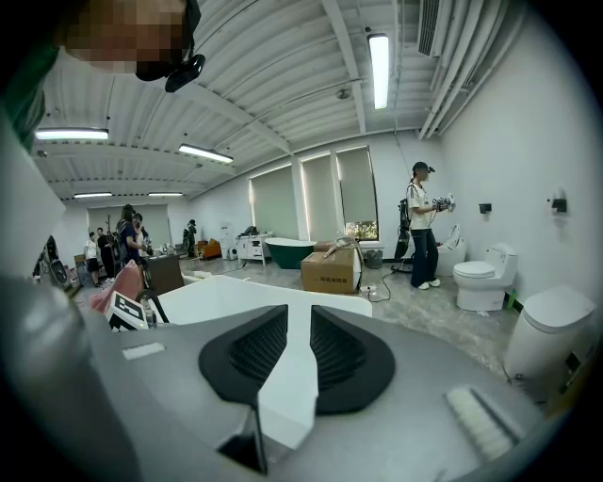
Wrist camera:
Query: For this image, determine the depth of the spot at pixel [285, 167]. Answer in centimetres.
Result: Close to 334.2 centimetres.
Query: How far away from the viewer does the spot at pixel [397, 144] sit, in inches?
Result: Estimated at 88.2 inches.
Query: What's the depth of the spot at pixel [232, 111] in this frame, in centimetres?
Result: The spot at pixel [232, 111] sits about 149.7 centimetres away.
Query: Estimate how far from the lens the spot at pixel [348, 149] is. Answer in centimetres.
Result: That's 272.9 centimetres.
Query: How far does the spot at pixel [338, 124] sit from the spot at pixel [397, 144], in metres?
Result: The distance is about 1.239 metres.
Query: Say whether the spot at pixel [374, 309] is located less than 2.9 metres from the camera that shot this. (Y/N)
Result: Y.
